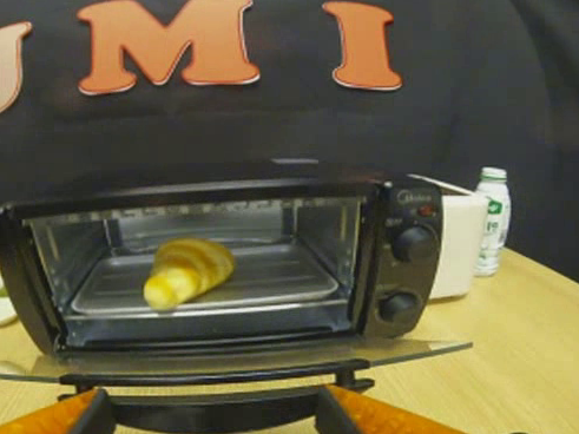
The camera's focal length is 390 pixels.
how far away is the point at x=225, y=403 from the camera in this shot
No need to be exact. 13 cm or so.
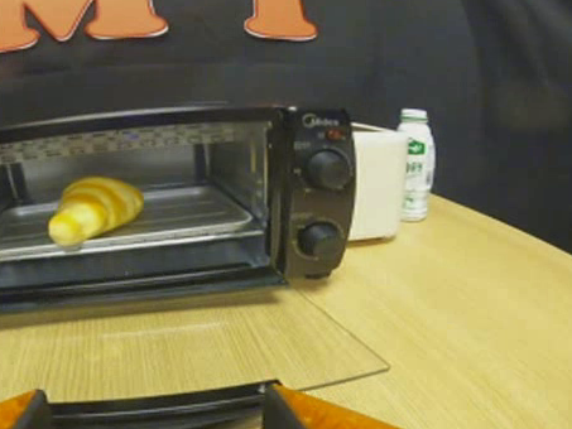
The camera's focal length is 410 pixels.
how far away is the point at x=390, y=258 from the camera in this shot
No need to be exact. 45 cm or so.
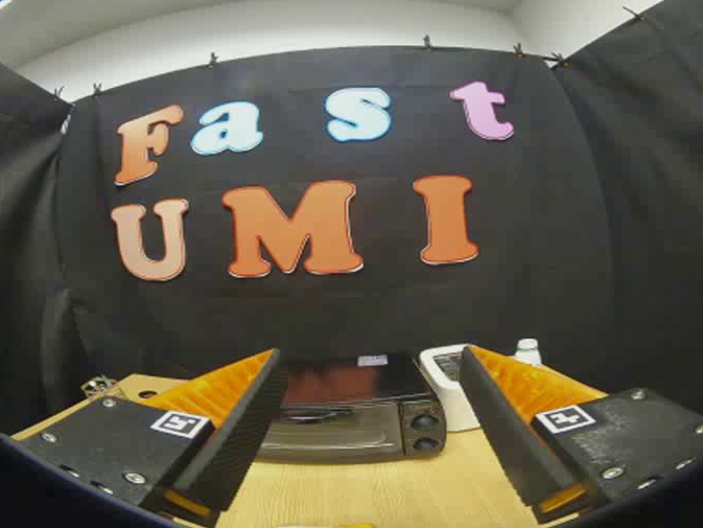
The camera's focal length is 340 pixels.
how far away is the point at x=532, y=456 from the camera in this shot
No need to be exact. 7 cm or so.
